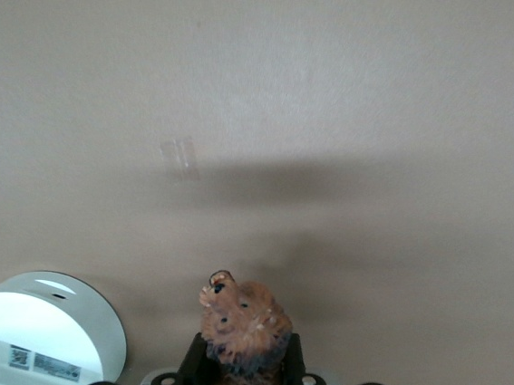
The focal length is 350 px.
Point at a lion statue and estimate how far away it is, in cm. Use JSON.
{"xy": [245, 329], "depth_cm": 13.9}
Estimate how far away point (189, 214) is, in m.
0.248
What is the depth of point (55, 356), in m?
0.245
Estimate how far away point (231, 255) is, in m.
0.253
